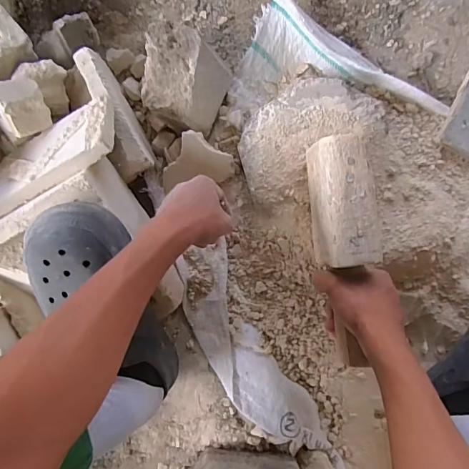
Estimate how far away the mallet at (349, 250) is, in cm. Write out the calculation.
Edges: (334, 135), (362, 366)
Real span ~ 24.9 cm
Apparent span = sqrt((362 - 334)**2 + (366 - 135)**2) = 233 px
Focal length ~ 420 px
Depth = focal length * real span / apparent span = 420 * 24.9 / 233 = 44.9 cm
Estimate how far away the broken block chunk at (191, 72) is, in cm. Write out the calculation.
Edges: (180, 23), (180, 131)
Real span ~ 14.8 cm
Apparent span = 131 - 23 = 108 px
Depth = focal length * real span / apparent span = 420 * 14.8 / 108 = 57.6 cm
